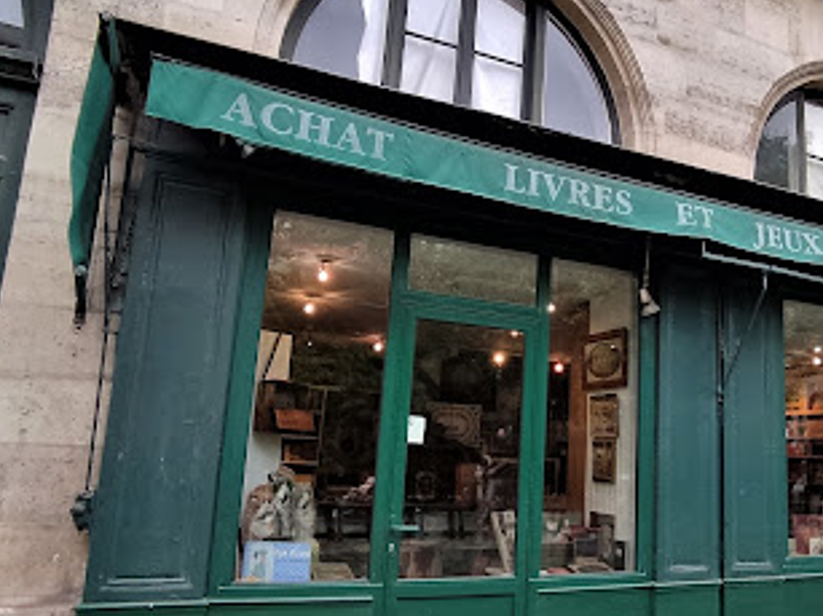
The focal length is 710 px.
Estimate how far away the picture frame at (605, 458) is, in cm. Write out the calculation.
Edges: (603, 438), (603, 483)
True span ≈ 33.5 cm
Apparent span = 483 - 438 = 45 px
Distance = focal length × true span / apparent span = 710 × 33.5 / 45 = 528.6 cm
